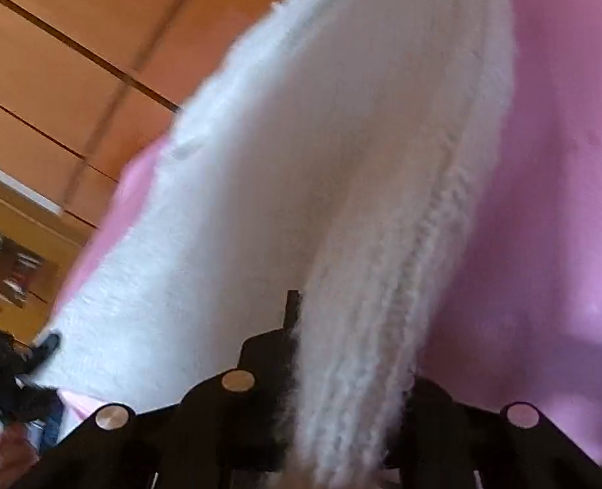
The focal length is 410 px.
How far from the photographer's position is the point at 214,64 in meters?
0.700

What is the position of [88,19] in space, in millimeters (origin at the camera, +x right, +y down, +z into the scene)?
(-420, -425, 622)

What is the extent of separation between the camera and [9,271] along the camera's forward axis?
2.776m

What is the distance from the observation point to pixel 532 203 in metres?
0.127

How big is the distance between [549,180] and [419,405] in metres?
0.095

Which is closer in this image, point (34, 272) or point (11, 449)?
point (11, 449)

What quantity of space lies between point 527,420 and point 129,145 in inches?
39.94

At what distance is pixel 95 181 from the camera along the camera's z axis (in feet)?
3.519

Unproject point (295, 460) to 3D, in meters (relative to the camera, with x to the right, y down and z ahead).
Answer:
(-0.001, 0.046, 0.077)

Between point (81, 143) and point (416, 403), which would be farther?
point (81, 143)

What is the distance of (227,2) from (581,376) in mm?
693

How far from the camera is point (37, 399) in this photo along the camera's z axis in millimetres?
306

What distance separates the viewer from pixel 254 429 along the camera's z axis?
0.259 feet

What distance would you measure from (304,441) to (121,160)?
1044 millimetres

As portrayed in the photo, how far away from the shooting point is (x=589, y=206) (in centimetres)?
10.7

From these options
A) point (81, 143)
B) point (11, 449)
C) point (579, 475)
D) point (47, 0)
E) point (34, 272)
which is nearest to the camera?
point (579, 475)

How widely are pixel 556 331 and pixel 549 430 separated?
0.048 m

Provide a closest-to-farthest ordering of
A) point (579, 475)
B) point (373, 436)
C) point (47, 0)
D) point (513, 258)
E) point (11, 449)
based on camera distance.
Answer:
point (579, 475) < point (373, 436) < point (513, 258) < point (11, 449) < point (47, 0)

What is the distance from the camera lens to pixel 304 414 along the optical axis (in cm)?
8.2

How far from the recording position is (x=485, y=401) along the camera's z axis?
109 millimetres

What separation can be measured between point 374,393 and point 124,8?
77.5 centimetres

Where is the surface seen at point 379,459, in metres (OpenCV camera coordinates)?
(0.016, 0.045, 0.075)

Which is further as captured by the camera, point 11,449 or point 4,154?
point 4,154
